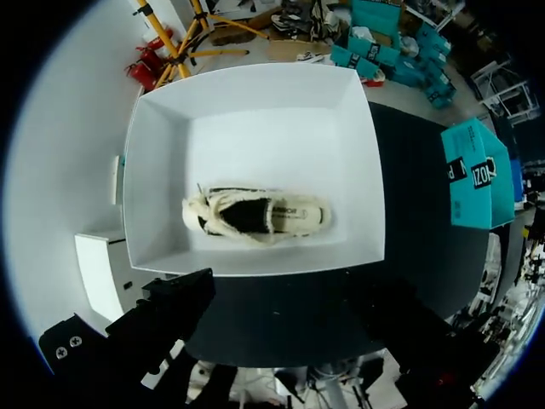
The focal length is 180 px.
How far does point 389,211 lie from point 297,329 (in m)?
0.338

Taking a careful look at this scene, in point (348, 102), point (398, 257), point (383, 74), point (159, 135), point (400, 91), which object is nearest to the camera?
point (348, 102)

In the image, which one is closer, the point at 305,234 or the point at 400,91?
the point at 305,234

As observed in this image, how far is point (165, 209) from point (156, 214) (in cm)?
3.3

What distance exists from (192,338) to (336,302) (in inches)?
15.13

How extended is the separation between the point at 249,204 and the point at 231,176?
0.096 meters

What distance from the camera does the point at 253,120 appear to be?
338 mm

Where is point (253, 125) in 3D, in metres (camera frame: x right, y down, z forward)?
(-0.049, -0.171, 0.338)

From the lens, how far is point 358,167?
0.266 m

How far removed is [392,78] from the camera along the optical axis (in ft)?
3.392

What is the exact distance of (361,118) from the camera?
225mm

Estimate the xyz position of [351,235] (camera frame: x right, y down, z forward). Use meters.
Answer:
(0.139, 0.049, 0.318)

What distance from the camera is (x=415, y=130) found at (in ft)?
1.123

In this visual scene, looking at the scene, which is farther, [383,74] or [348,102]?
[383,74]

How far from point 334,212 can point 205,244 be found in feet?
0.872

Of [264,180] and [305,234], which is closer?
[305,234]

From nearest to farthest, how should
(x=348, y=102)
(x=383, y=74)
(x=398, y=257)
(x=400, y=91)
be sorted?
1. (x=348, y=102)
2. (x=398, y=257)
3. (x=383, y=74)
4. (x=400, y=91)

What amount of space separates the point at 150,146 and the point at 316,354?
60.6 cm

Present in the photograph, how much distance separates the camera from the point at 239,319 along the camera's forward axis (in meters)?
0.347

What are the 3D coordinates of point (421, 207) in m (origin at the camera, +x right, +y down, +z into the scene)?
(0.362, -0.005, 0.345)

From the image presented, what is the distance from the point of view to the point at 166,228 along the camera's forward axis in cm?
31.8

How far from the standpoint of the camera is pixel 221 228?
10.41 inches

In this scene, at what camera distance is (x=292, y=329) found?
346 mm
